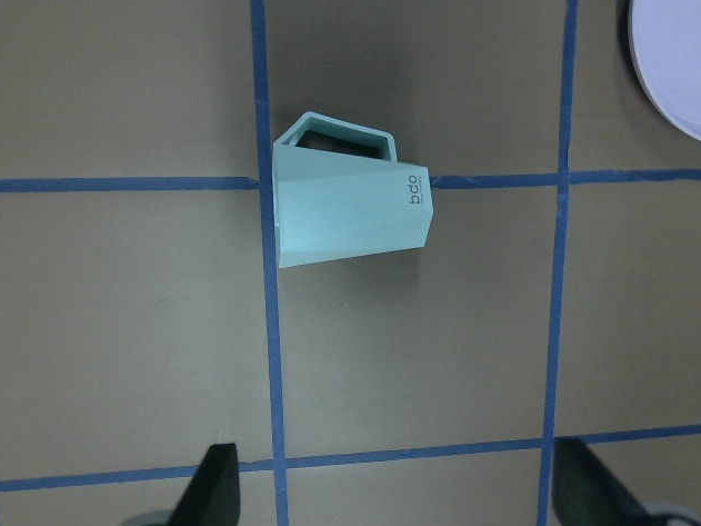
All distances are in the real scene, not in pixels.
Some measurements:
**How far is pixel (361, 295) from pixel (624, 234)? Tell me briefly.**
Straight-line distance, pixel (361, 295) to pixel (624, 234): 9 inches.

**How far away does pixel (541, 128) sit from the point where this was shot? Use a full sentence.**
Relative to the camera, pixel (541, 128) sits at a depth of 16 inches.

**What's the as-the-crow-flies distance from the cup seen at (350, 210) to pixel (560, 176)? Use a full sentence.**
The cup seen at (350, 210) and pixel (560, 176) are 8 inches apart.

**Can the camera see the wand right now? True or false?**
false

